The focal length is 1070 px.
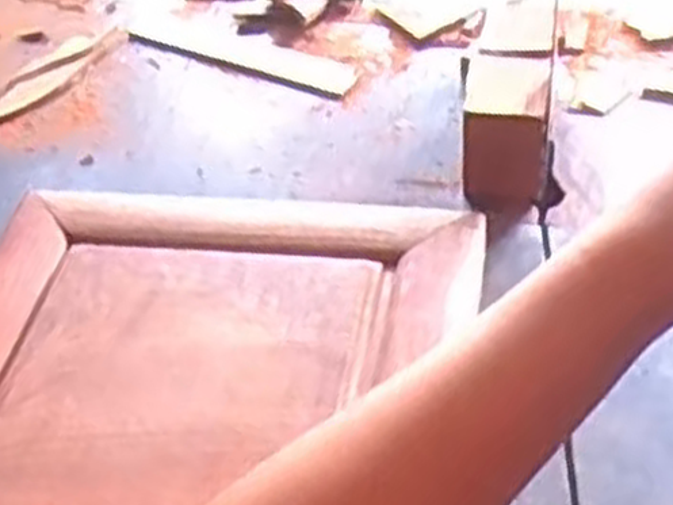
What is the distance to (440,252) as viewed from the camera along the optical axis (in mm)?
507

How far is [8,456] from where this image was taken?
43.1 centimetres

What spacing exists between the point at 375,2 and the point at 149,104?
17.9 centimetres

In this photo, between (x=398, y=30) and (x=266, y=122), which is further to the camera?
(x=398, y=30)

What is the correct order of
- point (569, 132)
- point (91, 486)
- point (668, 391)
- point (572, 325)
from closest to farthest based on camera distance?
point (572, 325)
point (91, 486)
point (668, 391)
point (569, 132)

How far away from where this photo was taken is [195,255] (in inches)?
20.34

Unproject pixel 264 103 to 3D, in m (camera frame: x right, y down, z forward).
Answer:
(-0.044, -0.091, 0.662)

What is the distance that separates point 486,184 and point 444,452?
28.3cm

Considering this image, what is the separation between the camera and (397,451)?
0.295 metres

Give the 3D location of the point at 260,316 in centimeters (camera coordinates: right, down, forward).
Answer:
(-3.4, 2.9, 48.0)

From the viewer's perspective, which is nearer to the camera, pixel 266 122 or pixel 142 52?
pixel 266 122

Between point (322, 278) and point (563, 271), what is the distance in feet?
0.653

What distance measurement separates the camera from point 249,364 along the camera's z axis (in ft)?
1.507

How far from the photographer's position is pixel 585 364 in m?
0.317

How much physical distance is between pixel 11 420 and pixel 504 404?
0.233m

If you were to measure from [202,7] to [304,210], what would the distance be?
0.274 metres

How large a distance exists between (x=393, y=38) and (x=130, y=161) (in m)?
0.194

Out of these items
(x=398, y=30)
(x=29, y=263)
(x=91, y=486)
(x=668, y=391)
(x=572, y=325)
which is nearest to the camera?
(x=572, y=325)

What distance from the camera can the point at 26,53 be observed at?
72.7 centimetres

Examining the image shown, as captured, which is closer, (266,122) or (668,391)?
(668,391)

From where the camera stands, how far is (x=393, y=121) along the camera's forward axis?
0.641 meters

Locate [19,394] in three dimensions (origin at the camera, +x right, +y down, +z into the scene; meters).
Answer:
(-0.136, 0.061, 0.456)

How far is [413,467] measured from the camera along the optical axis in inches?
11.72
